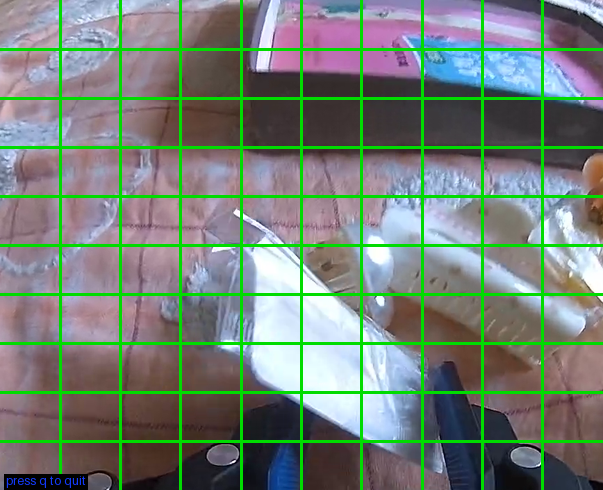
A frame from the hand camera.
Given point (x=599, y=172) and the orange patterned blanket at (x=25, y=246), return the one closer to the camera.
Point (x=599, y=172)
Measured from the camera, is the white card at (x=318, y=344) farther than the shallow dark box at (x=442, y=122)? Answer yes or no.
No
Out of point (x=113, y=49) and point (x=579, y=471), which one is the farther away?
Point (x=113, y=49)
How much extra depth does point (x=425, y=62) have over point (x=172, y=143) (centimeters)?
5.6 cm
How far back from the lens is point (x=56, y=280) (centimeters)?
15.2 cm
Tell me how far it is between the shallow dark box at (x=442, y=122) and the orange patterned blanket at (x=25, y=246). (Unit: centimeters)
19.4 cm
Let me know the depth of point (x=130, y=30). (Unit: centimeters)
29.7 cm
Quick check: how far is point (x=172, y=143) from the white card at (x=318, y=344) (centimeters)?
13.9 cm
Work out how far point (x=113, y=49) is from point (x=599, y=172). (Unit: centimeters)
32.3 cm
